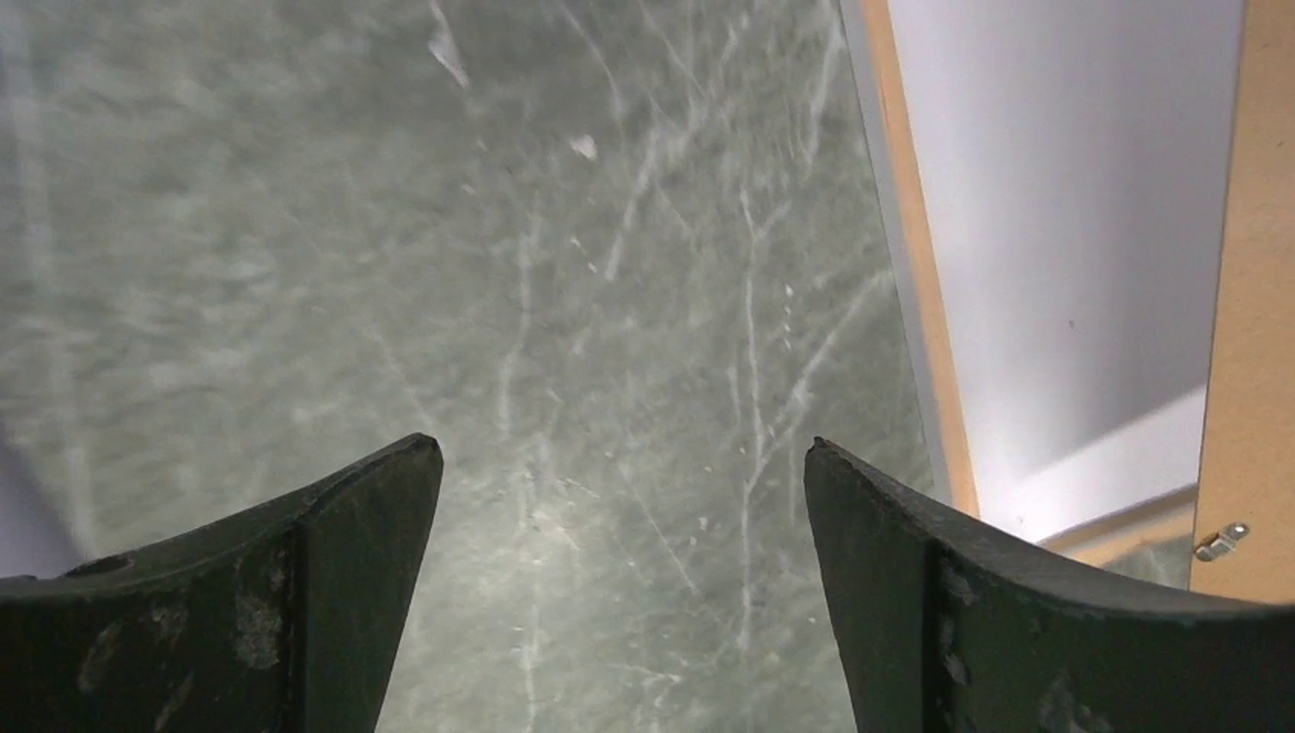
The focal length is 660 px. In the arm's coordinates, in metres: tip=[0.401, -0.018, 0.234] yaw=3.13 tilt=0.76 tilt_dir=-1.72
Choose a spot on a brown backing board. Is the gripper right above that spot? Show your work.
Brown backing board: at (1248, 457)
Where the gripper would land: (581, 348)
Offset right in the image ~ 0.249 m
Offset up in the image ~ -0.026 m
Image right, in the arm's axes = (cos(yaw), sin(yaw)) = (cos(3.13), sin(3.13)) = (-1.000, 0.012)
Image up, in the arm's axes = (-sin(yaw), cos(yaw)) = (-0.012, -1.000)
Move = offset right * image right + offset up * image up = 0.249 * (-1.000, 0.012) + (-0.026) * (-0.012, -1.000) = (-0.249, 0.029) m
New position = tip + move = (0.401, -0.018) + (-0.249, 0.029) = (0.152, 0.011) m
Distance to move = sqrt((-0.249)**2 + 0.029**2) = 0.251 m
Lined up (within 0.02 m)? 0.251 >= 0.02, so no
